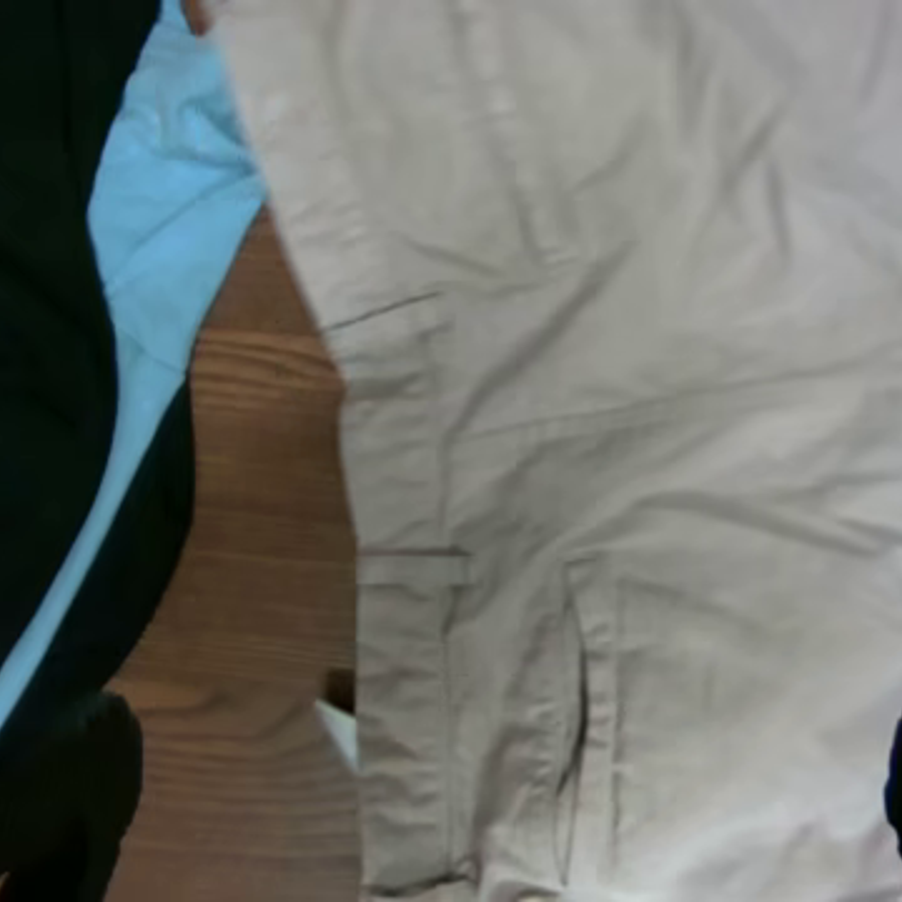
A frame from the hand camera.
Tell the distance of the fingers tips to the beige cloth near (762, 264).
About 29.0 cm.

